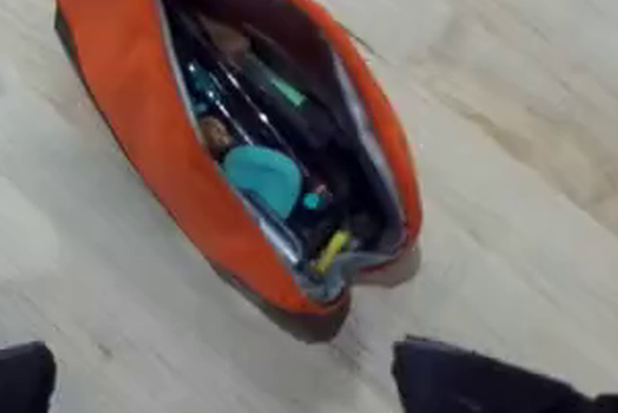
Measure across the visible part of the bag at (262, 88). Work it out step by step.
Actual size ≈ 10.4 cm
Endpoints: (145, 180), (343, 27)
Apparent size = sqrt((343 - 145)^2 + (180 - 27)^2) = 250 px
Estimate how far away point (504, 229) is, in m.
0.371
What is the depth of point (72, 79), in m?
0.409
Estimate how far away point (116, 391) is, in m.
0.372
